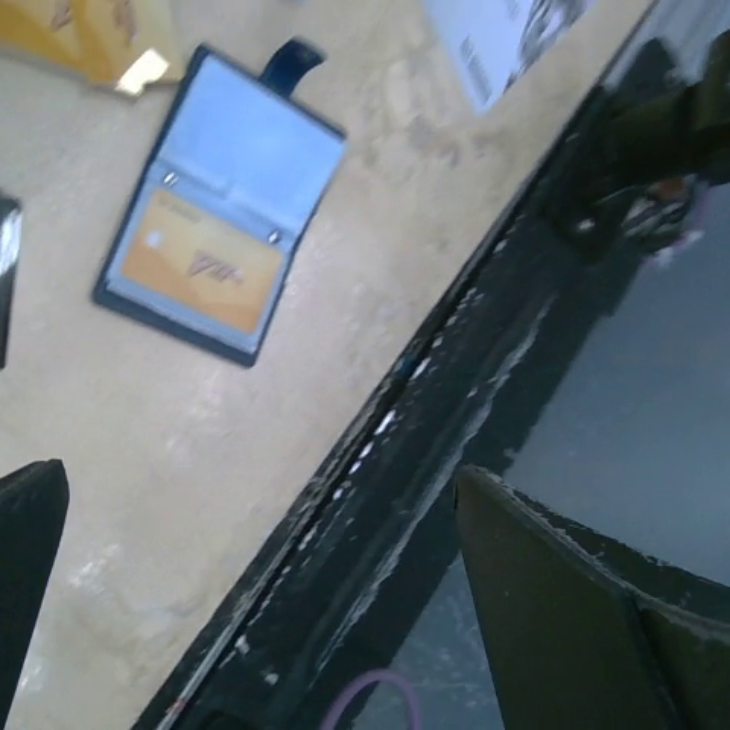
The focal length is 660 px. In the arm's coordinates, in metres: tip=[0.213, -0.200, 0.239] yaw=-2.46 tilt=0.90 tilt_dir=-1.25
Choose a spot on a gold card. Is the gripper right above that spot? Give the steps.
Gold card: pixel (195, 259)
Spot straight below the gripper: (104, 406)
Gap right in the image ≈ 0.048 m
Gap up in the image ≈ 0.083 m
Image right, in the arm's axes = (cos(yaw), sin(yaw)) = (cos(-2.46), sin(-2.46)) = (-0.777, -0.630)
Image up, in the arm's axes = (-sin(yaw), cos(yaw)) = (0.630, -0.777)
Move = gap right × image right + gap up × image up = 0.048 × (-0.777, -0.630) + 0.083 × (0.630, -0.777) = (0.015, -0.095) m
Target = tip + move = (0.213, -0.200) + (0.015, -0.095) = (0.228, -0.295) m
Length of the move = √(0.015² + (-0.095)²) = 0.096 m
Lined up (within 0.02 m)? 0.096 ≥ 0.02, so no
